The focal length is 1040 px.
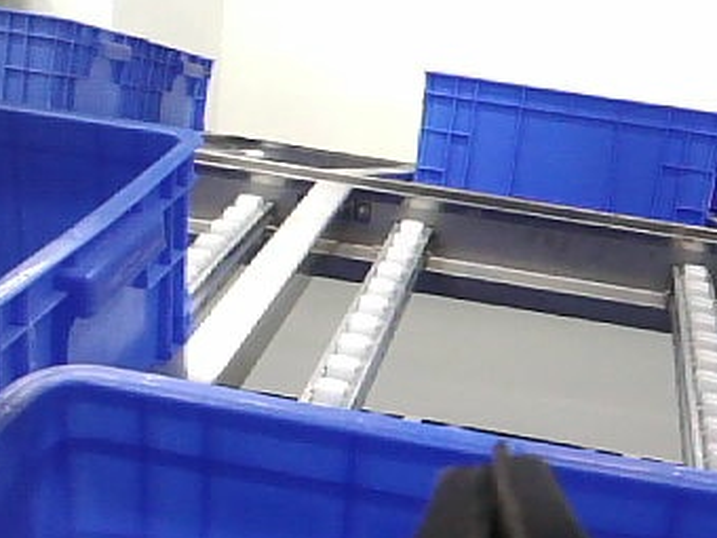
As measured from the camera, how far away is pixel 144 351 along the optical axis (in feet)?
2.43

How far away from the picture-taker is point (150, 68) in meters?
1.88

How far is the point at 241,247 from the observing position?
41.34 inches

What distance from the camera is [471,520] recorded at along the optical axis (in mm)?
97

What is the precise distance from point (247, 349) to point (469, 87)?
76.7cm

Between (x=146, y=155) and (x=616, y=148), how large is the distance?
2.794 ft

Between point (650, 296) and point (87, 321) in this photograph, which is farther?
point (650, 296)

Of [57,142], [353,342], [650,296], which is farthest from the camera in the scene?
[650,296]

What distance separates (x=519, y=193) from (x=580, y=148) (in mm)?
109

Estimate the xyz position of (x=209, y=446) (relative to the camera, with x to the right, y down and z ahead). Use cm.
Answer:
(-6.4, 7.8, 46.7)

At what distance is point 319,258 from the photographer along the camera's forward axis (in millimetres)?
1081

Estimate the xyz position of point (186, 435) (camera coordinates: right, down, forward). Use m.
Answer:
(-0.074, 0.073, 0.467)

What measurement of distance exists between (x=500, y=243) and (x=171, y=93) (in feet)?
3.40

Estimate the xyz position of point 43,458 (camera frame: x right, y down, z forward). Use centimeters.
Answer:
(-13.4, 8.2, 46.9)

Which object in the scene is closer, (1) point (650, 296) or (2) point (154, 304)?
(2) point (154, 304)

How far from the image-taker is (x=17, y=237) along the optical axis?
841 mm

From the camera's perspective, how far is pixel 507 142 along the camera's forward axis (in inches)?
58.59

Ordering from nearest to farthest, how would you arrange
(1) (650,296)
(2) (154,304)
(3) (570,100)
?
(2) (154,304) → (1) (650,296) → (3) (570,100)

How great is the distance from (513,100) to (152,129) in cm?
79.5

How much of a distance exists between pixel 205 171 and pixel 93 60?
597 millimetres

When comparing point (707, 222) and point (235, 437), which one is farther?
point (707, 222)

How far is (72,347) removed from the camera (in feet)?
2.04

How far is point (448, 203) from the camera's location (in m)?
1.12
